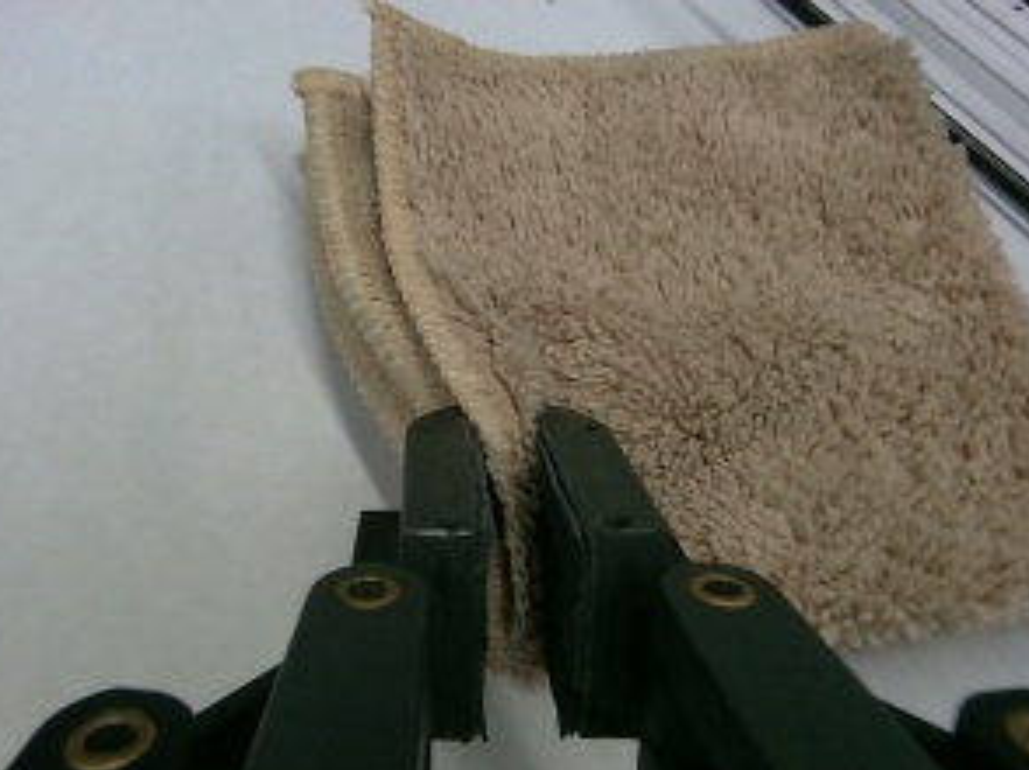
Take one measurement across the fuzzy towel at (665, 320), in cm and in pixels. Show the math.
Physical size ~ 11.2 cm
Opposite edges: (341, 351), (1017, 287)
Apparent size = sqrt((1017 - 341)**2 + (351 - 287)**2) = 679 px
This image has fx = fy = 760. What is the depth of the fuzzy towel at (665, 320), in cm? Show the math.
Depth = focal length * physical size / apparent size = 760 * 11.2 / 679 = 12.5 cm
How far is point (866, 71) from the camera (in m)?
0.154
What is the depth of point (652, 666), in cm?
7.2
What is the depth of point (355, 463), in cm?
13.1
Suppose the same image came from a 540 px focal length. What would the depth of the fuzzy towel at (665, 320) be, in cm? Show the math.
Depth = focal length * physical size / apparent size = 540 * 11.2 / 679 = 8.9 cm
